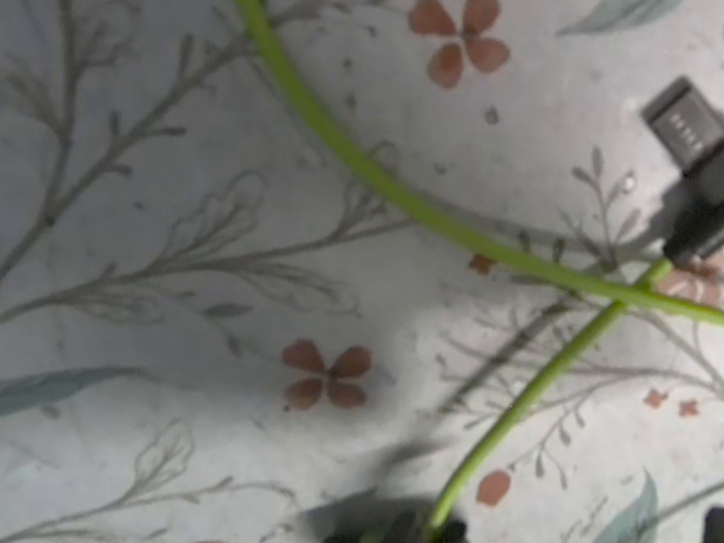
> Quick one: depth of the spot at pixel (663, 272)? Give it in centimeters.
9.3 cm
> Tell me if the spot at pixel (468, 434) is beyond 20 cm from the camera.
no
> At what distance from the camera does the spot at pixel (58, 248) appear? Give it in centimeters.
10.6 cm
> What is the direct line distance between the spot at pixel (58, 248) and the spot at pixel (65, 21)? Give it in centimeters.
3.0 cm
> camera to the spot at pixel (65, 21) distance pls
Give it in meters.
0.089 m
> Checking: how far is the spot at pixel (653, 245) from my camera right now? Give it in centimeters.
9.3 cm
